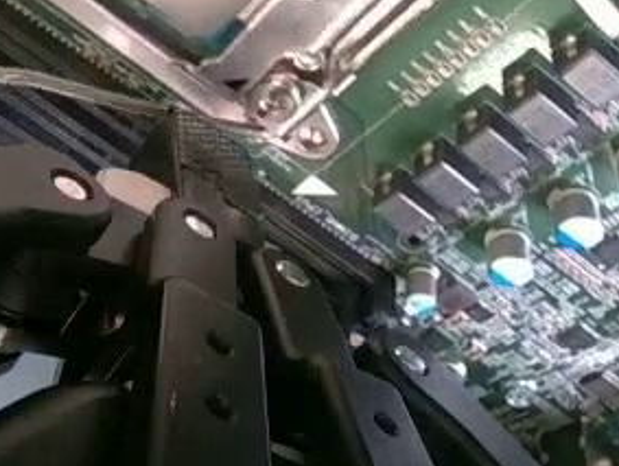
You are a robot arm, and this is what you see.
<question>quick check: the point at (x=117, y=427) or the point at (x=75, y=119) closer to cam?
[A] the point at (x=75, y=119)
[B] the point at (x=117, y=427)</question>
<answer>B</answer>
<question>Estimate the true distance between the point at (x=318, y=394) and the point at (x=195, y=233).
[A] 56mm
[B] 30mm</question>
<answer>B</answer>
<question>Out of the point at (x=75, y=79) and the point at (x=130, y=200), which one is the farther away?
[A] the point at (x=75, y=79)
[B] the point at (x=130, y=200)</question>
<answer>A</answer>
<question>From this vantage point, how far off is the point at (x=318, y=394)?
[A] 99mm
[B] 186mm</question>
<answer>A</answer>
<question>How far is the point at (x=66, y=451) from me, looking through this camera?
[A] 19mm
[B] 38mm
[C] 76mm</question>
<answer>C</answer>
